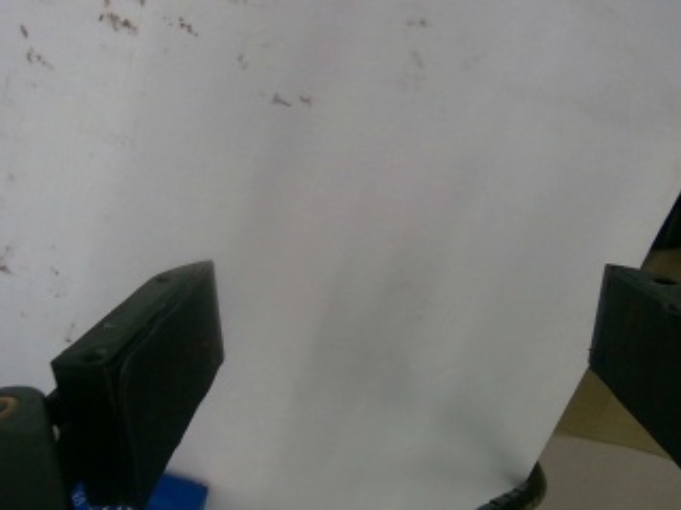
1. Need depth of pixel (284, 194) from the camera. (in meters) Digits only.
0.191
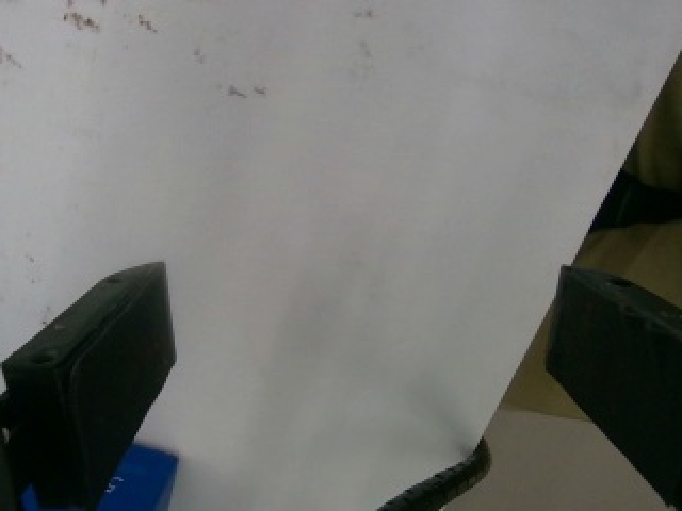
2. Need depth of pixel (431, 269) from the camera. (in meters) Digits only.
0.211
